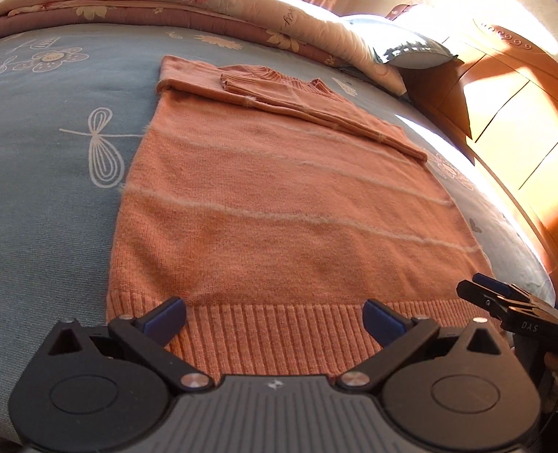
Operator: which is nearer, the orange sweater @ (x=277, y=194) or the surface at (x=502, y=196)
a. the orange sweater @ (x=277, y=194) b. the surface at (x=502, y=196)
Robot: a
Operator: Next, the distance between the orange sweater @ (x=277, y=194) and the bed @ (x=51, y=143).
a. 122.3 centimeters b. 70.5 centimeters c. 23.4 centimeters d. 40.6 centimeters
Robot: c
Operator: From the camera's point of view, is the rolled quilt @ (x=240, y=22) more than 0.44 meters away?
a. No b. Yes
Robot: b
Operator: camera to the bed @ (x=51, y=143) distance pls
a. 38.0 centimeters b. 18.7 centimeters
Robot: b
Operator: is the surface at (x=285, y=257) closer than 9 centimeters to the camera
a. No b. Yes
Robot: a
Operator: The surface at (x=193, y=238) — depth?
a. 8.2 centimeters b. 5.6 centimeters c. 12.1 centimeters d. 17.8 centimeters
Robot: d
